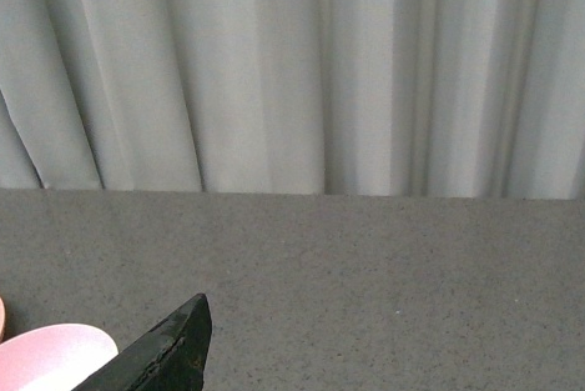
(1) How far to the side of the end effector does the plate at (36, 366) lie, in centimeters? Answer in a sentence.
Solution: With respect to the gripper tips, the lateral displacement of the plate at (36, 366) is 28.6 cm to the left.
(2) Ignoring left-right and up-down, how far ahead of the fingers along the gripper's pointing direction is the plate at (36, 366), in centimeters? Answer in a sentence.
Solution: The remaining forward travel before the fingers are even with the plate at (36, 366) is 21.2 cm.
